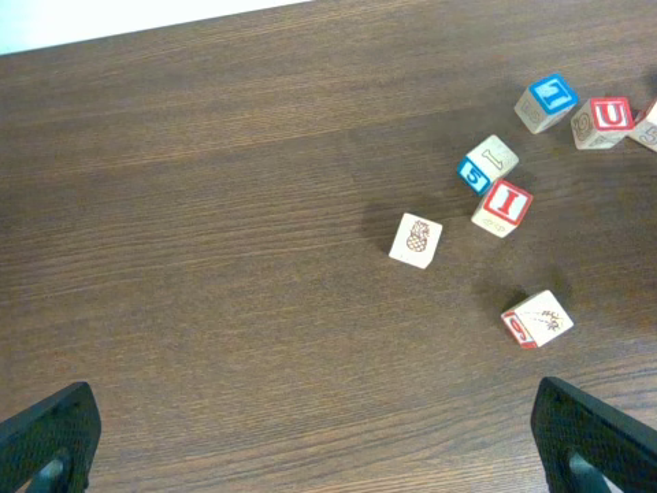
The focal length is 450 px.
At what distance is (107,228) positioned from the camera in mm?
378

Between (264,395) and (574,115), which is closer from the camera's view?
(264,395)

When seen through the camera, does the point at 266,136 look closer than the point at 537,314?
No

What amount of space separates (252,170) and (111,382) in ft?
0.679

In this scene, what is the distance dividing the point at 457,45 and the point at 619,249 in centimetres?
23.1

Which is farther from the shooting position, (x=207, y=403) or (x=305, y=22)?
(x=305, y=22)

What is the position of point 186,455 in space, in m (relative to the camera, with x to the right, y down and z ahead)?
(-0.105, 0.155, 0.325)

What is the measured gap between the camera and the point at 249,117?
1.327 feet

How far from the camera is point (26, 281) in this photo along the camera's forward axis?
0.366 metres

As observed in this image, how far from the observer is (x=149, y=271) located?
366 millimetres

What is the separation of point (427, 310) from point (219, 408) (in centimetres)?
17.7

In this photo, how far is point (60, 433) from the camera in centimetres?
8.0

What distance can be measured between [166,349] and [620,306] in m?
0.358

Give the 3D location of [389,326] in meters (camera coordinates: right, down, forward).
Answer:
(0.047, 0.062, 0.349)

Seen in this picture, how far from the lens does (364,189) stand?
38.2 cm

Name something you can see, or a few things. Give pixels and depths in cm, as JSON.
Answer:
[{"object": "red-lettered block", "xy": [503, 207], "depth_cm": 34.2}]

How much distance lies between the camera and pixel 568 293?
353 millimetres

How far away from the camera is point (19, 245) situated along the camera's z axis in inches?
14.77
